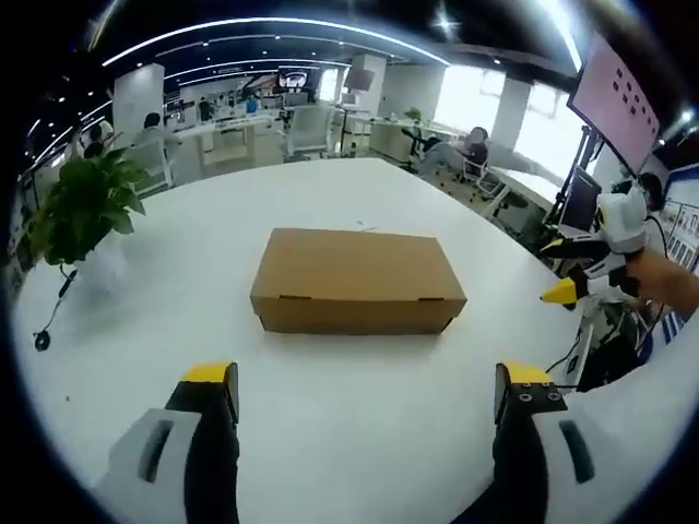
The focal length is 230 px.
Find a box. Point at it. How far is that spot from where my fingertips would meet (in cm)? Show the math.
Where the fingertips would meet: at (357, 356), depth ≈ 12.4 cm
Box: at (343, 283), depth ≈ 30.8 cm
Forward = object depth - fingertip depth = 30.8 - 12.4 = 18.4 cm
Right of the fingertips ≈ -2.2 cm
Down from the fingertips ≈ -2.9 cm
Total distance = sqrt(forward^2 + right^2 + down^2) = sqrt(18.4^2 + (-2.2)^2 + (-2.9)^2) = 18.8 cm
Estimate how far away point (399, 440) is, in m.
0.232
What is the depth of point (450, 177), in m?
3.522
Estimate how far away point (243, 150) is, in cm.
355.9
